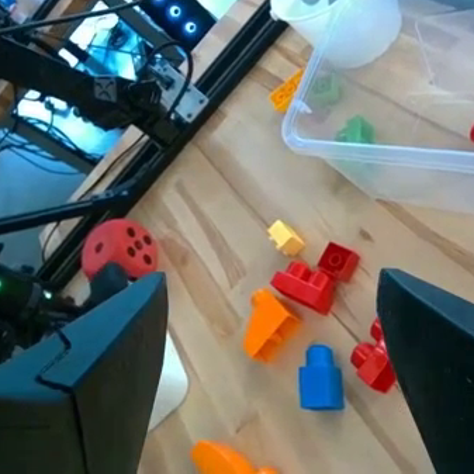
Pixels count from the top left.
For alignment with the block @ (319,383), is a left correction of the hand required?
=> no
Is the block @ (319,383) beyond where the jaws end up after a 20 inches advance along their pointing direction?
=> no
What's the image-vertical offset of the block @ (319,383) from the gripper's line in the wrist camera (inches)? Roughly is fine. Answer in a sentence.
=> Offset is 9 inches down.
